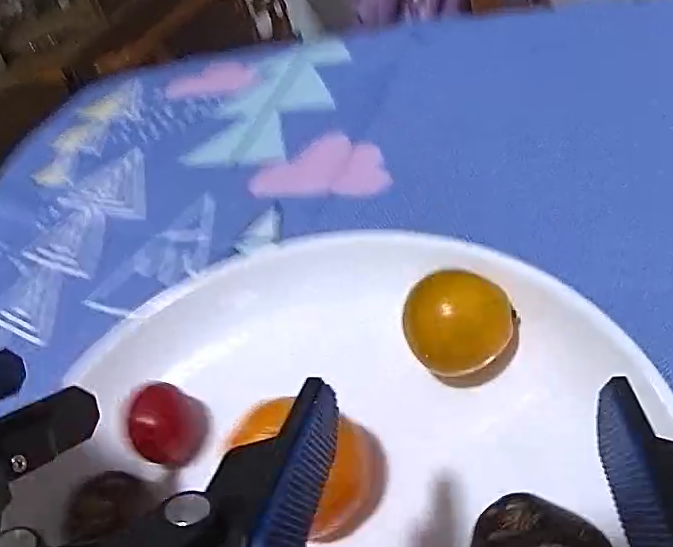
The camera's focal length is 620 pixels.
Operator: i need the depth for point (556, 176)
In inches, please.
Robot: Point (556, 176) sits about 11.0 in away.
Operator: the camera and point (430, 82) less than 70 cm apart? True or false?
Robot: True
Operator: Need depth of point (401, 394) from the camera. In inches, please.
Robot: Maybe 8.8 in.
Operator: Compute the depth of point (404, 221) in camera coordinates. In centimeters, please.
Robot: Roughly 29.8 cm.
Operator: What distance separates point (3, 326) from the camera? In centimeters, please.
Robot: It's 37.1 cm away.
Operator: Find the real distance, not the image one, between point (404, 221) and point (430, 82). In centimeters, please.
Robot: Approximately 11.5 cm.
